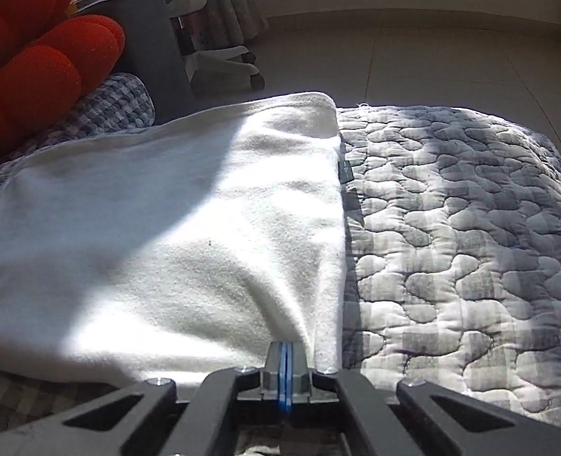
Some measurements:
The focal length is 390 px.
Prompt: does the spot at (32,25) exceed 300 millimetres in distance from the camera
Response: yes

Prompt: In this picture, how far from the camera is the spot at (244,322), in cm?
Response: roughly 16.9 centimetres

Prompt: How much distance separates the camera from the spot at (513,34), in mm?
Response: roughly 1589 millimetres

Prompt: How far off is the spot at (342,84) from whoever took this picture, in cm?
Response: roughly 133.3 centimetres

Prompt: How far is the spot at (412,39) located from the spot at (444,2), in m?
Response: roughly 0.374 metres

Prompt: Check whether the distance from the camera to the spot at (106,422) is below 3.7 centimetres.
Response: no

